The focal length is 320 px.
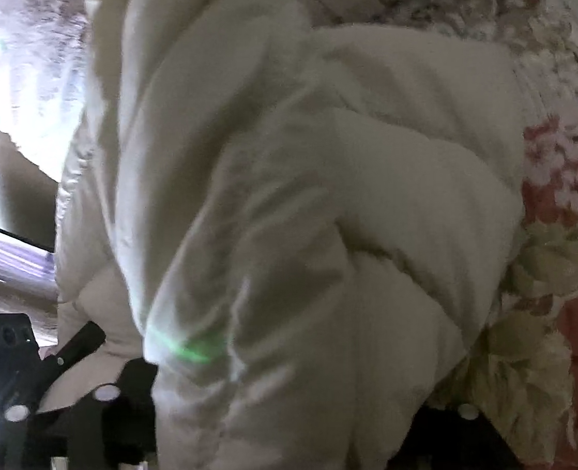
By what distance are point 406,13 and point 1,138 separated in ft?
2.587

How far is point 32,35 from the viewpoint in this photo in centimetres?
19.7

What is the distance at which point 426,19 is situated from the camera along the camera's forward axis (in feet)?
0.506

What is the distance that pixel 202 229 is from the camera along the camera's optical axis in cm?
5.9

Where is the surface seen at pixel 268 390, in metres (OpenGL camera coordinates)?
(-0.003, -0.027, -0.052)

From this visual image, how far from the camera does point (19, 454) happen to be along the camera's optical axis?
44mm

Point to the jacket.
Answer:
[296,176]

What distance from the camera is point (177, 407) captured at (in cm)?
5.9

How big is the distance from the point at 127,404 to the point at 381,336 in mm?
67

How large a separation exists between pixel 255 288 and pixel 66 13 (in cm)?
32.4

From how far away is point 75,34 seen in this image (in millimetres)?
209

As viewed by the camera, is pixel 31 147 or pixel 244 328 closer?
pixel 244 328

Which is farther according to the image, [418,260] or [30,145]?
[30,145]

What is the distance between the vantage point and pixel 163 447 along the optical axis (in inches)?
2.33

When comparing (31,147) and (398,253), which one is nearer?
(398,253)

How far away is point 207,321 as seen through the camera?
0.058 metres

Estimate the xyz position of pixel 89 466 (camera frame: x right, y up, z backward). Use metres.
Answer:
(-0.042, -0.051, -0.046)

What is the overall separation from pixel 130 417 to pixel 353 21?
23.8cm
